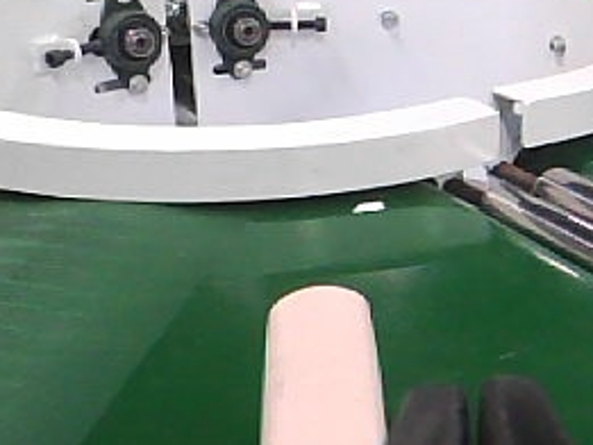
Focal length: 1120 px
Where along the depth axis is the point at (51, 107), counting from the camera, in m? 1.061m
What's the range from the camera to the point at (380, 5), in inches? 46.1in
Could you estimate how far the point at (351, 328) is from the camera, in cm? 40.9cm
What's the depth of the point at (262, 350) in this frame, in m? 0.509m
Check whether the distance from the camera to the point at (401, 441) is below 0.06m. no
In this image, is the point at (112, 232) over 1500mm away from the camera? no
